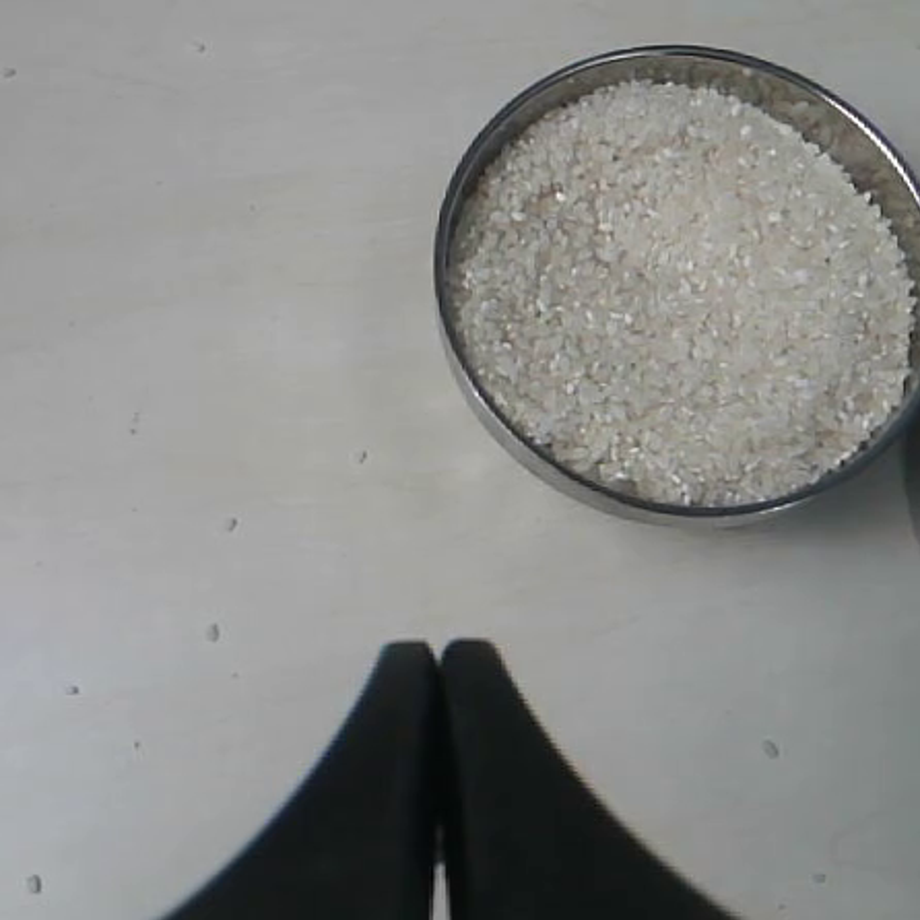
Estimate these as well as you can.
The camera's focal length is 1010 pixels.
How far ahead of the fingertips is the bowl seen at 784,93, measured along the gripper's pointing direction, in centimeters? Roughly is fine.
around 21cm

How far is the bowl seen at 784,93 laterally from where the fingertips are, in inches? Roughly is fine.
4in to the right

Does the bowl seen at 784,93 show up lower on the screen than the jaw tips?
no

